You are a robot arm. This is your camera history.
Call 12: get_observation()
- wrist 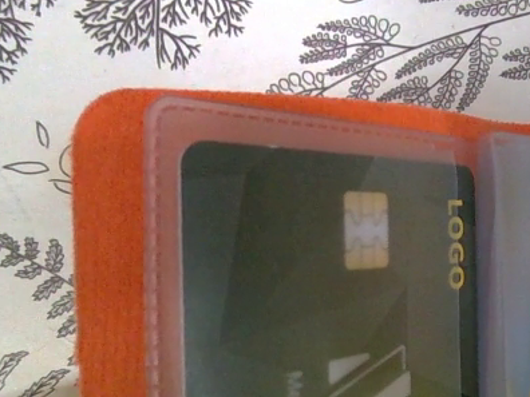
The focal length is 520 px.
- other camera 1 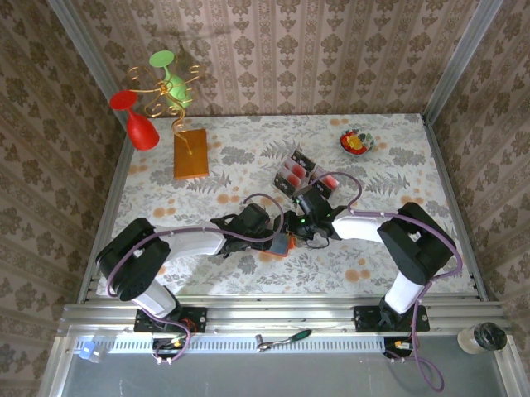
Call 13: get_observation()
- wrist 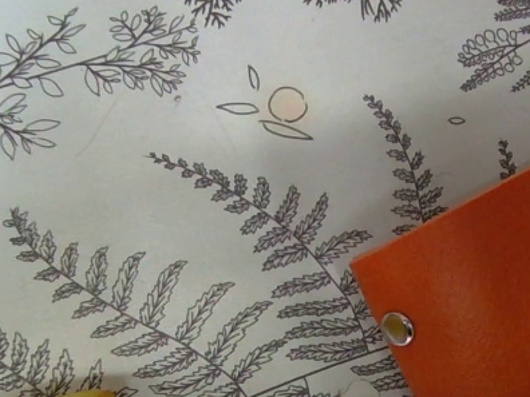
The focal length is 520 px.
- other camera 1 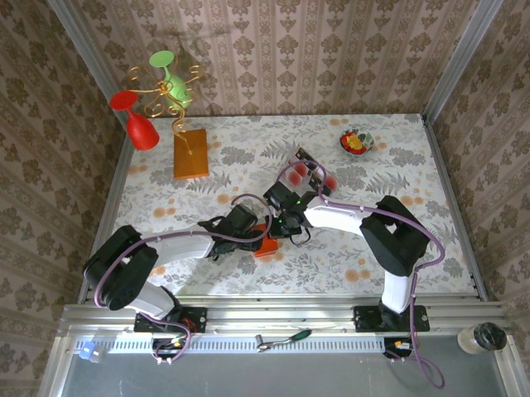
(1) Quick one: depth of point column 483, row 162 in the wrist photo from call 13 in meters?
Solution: 0.10 m or so.
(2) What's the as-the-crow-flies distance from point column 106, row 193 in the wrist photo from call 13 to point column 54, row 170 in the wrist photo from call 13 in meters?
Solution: It comes to 0.01 m.
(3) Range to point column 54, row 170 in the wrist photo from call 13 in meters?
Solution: I'd say 0.11 m.
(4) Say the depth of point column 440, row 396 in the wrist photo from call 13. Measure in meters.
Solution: Roughly 0.09 m.
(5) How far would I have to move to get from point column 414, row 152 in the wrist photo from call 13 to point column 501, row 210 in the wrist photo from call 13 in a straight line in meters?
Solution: Approximately 0.02 m.
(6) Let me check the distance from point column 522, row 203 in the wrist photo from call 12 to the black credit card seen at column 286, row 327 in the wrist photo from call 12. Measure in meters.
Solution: The distance is about 0.05 m.
